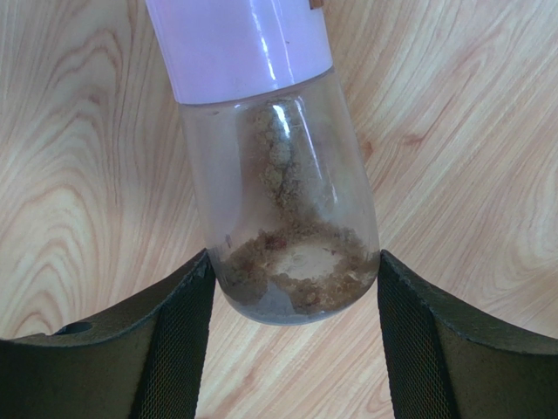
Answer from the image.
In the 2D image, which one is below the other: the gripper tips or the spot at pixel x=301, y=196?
The gripper tips.
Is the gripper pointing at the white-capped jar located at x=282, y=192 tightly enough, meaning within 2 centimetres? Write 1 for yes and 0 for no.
0
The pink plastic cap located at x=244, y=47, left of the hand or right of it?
Left.
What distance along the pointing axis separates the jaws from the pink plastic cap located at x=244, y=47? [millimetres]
25 millimetres.
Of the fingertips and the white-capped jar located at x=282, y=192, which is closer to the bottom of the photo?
The fingertips.
